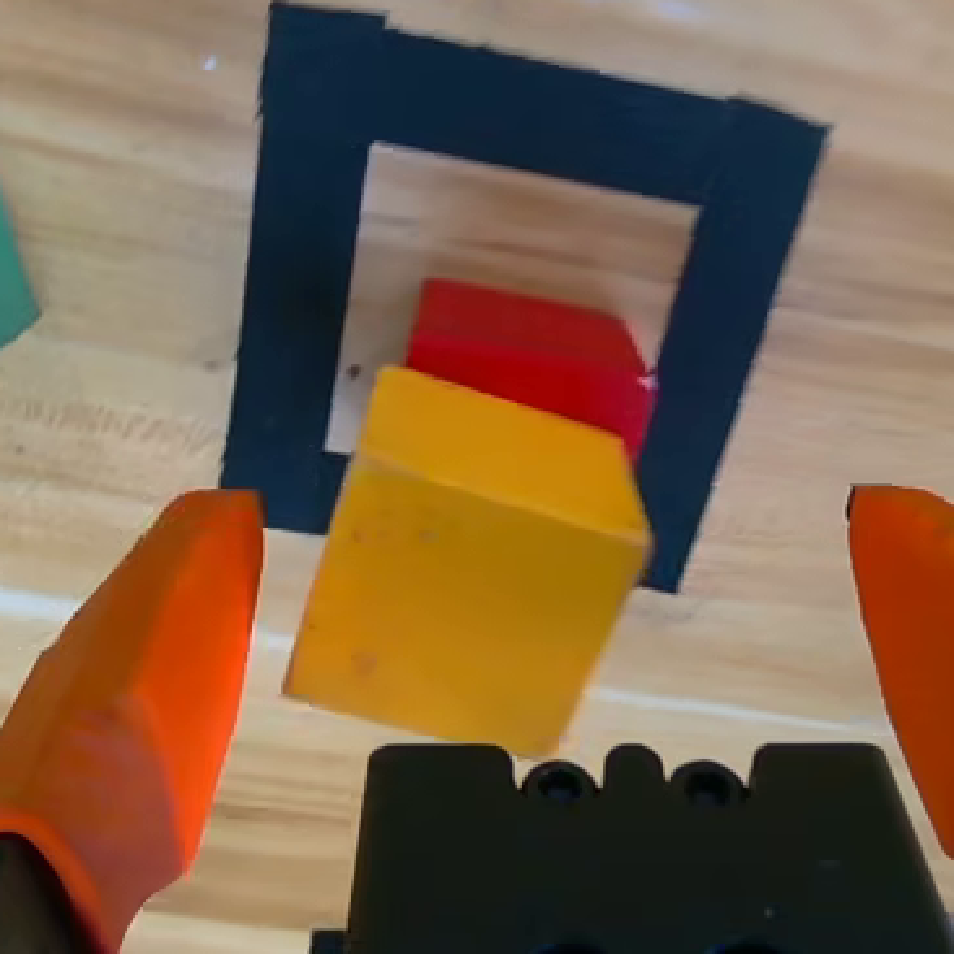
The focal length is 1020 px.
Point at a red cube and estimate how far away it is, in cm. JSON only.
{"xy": [531, 352], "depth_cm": 16.5}
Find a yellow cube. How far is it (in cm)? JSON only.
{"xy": [484, 554], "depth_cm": 13.1}
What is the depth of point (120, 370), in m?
0.202
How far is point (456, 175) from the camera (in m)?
0.189
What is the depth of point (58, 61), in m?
0.178
